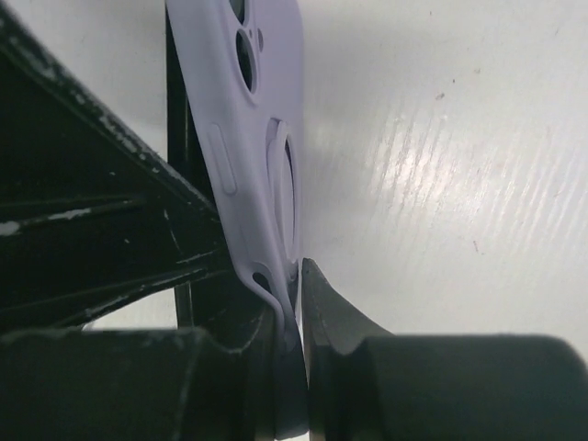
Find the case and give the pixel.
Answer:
(262, 138)

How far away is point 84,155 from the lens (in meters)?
0.069

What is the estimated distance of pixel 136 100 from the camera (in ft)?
0.528

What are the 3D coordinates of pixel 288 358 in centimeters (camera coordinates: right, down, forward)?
(-0.2, 3.9, 10.5)

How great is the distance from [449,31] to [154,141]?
0.134m

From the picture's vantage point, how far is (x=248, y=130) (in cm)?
9.1

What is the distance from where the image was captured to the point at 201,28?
0.078 metres

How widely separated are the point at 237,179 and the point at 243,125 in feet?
0.044

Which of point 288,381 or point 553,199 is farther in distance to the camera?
point 553,199

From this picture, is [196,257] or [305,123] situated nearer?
[196,257]

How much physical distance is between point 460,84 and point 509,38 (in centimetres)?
2.4

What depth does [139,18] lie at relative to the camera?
15.2 centimetres

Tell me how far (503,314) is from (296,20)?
0.161m

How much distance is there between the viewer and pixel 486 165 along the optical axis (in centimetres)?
15.4

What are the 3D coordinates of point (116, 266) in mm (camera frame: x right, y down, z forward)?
(-40, 9, 80)

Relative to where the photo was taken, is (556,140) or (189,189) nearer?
(189,189)

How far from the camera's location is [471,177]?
15.6 centimetres

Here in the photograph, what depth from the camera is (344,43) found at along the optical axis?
0.147 m
